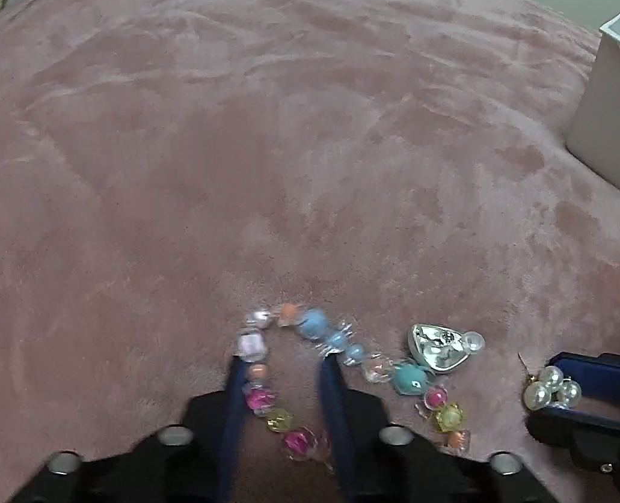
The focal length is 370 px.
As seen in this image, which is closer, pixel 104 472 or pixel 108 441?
pixel 104 472

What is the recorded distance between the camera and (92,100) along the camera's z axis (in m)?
0.183

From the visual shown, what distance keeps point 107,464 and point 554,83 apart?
379 mm

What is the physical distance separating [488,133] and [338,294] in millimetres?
142

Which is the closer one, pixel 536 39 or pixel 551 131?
pixel 551 131

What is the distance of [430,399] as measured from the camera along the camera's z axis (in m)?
0.113

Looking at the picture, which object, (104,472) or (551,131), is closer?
(104,472)

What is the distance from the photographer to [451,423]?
4.24 inches

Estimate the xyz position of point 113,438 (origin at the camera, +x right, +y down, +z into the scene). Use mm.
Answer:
(-62, 60, 95)

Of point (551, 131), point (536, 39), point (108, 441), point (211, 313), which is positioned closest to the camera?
point (108, 441)

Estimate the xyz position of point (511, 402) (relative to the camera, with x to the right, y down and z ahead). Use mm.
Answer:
(74, 53, 111)

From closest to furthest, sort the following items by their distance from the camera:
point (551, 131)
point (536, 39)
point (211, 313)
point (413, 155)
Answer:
point (211, 313)
point (413, 155)
point (551, 131)
point (536, 39)

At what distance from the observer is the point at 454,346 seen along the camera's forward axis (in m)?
0.122

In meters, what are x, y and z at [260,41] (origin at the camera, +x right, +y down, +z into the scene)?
(-0.034, -0.156, 0.240)

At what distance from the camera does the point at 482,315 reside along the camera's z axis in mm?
130

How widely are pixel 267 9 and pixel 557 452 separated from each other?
0.365 meters

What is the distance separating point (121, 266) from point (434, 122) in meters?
0.175

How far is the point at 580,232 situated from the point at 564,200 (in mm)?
22

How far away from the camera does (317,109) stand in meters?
0.190

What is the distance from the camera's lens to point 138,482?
0.056 metres

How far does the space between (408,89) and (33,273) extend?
22.6 centimetres

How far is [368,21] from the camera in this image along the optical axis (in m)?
0.279

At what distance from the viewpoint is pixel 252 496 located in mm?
93
